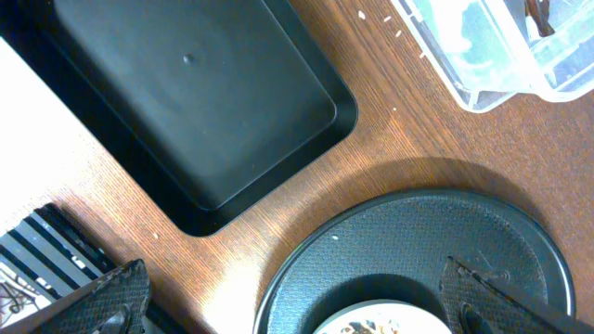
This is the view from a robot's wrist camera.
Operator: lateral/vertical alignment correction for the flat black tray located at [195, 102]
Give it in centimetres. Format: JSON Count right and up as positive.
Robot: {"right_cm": -9.6, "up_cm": 0.3}
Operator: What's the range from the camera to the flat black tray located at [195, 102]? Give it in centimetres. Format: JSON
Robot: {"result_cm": 28.2}
